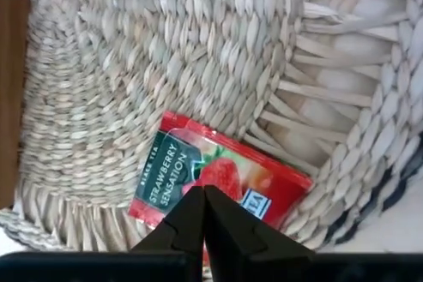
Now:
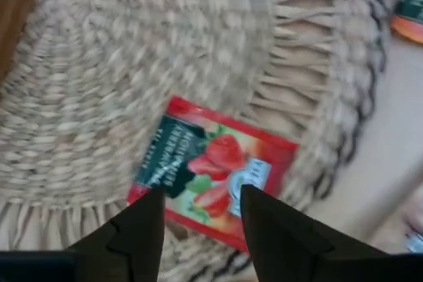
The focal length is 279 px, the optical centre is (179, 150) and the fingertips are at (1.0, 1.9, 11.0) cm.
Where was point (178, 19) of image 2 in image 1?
[171, 6]
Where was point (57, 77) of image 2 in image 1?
[63, 85]
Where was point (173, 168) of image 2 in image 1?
[167, 190]
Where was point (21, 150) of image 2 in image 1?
[50, 153]
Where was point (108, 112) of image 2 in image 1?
[110, 123]
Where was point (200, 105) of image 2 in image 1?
[198, 120]
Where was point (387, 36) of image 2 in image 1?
out of view
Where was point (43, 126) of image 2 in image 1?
[61, 134]
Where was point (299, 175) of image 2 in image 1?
[311, 214]
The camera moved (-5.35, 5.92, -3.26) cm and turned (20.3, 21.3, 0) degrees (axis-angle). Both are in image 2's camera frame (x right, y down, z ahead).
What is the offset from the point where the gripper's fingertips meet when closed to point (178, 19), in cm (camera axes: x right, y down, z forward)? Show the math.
In image 1: (171, 6)
Lens distortion: small
With the camera's turn undone = (171, 6) rotated by (-20.3, -21.3, 0) degrees = (67, 110)
Shift in x = 67 - 178 = -111 px
Pixels from centre = 67 - 179 = -112 px
Depth = (focal length · move right - pixels from centre · move ahead) / shift = (279 · (-5.35) - (-112) · (-3.26)) / (-111) = (-1492.65 - 365.12) / (-111) = -1857.77 / (-111) = 16.7 cm
Right of the camera = (x - centre x) · depth / focal length = (178 - 179) · 16.7 / 279 = -0.1 cm
Down from the camera = (y - centre y) · depth / focal length = (19 - 150) · 16.7 / 279 = -7.8 cm
From the fingertips = (right, down, depth) - fingertips = (-0.1, -7.8, 16.7) - (1.0, 1.9, 11.0) = (-1.1, -9.7, 5.7) cm
Between the fingers? no
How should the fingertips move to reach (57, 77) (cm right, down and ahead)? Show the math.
In image 1: (63, 85)
Lens distortion: small
With the camera's turn undone = (63, 85) rotated by (-20.3, -21.3, 0) degrees = (-85, 183)
Shift in x = -85 - 57 = -142 px
Pixels from centre = -85 - 179 = -264 px
Depth = (focal length · move right - pixels from centre · move ahead) / shift = (279 · (-5.35) - (-264) · (-3.26)) / (-142) = (-1492.65 - 860.64) / (-142) = -2353.29 / (-142) = 16.6 cm
Right of the camera = (x - centre x) · depth / focal length = (57 - 179) · 16.6 / 279 = -7.3 cm
Down from the camera = (y - centre y) · depth / focal length = (77 - 150) · 16.6 / 279 = -4.3 cm
From the fingertips = (right, down, depth) - fingertips = (-7.3, -4.3, 16.6) - (1.0, 1.9, 11.0) = (-8.3, -6.2, 5.6) cm
Between the fingers? no
